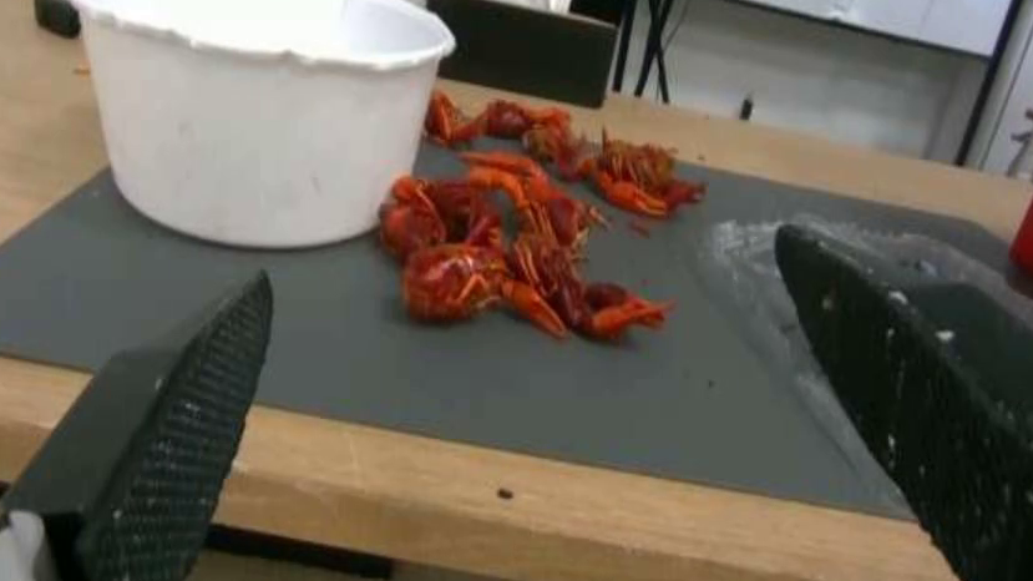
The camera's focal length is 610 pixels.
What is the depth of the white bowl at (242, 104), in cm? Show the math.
True size ~ 17.5 cm
Edge pixels: (93, 79), (418, 134)
Apparent size = sqrt((418 - 93)**2 + (134 - 79)**2) = 330 px
Depth = focal length * true size / apparent size = 610 * 17.5 / 330 = 32.3 cm
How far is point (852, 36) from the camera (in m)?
2.917
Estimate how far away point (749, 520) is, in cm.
23.8
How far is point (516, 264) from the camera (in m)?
0.333
